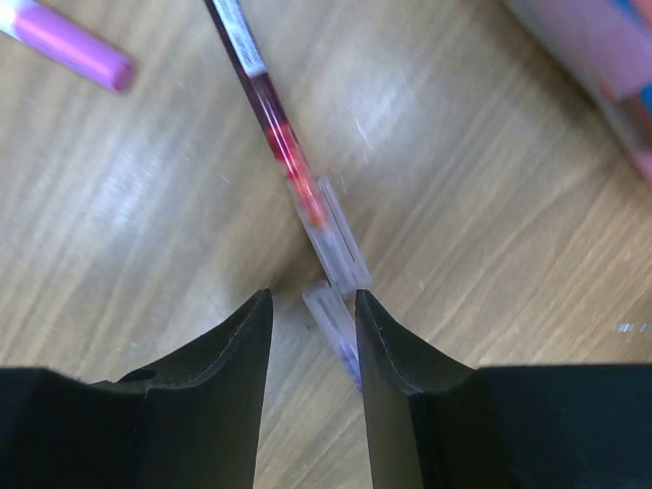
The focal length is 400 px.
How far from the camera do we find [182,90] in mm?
134

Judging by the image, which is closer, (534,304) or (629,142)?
(629,142)

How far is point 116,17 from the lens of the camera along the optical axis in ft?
0.414

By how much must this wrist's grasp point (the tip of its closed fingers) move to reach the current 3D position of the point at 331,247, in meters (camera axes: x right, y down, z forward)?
(0.007, -0.019, 0.000)

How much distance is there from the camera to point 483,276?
163 millimetres

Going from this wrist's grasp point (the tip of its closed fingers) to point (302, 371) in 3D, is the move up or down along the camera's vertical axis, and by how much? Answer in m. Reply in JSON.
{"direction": "down", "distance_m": 0.033}

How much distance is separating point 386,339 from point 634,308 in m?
0.144

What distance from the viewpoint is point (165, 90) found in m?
0.134

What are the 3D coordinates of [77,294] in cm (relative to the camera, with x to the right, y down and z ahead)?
(-9.7, 1.9, 15.2)

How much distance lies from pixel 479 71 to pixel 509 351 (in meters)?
0.117

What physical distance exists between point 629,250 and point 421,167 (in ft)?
0.320

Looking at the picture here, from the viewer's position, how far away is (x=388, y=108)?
14.1 centimetres

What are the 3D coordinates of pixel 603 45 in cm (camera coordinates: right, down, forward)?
(7.6, -5.6, 11.0)

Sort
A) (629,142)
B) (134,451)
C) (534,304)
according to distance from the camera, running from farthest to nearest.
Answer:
(534,304)
(629,142)
(134,451)

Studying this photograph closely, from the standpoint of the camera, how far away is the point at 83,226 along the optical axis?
0.476ft

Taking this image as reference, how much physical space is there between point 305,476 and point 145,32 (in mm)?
193

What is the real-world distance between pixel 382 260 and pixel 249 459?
0.277 ft

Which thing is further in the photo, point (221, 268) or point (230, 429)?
point (221, 268)

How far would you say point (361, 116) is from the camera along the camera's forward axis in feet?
0.462

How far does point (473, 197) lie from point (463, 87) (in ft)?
0.132

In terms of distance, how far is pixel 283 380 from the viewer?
17.0cm

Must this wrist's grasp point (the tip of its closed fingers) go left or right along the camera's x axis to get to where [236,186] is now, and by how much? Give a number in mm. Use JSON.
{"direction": "left", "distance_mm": 27}

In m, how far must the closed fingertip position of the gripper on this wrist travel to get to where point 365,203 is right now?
0.041

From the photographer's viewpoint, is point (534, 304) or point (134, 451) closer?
point (134, 451)

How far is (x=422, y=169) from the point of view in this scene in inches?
5.83

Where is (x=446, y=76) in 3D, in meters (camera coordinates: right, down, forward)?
(0.041, -0.059, 0.139)

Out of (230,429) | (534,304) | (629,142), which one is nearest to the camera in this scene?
(230,429)
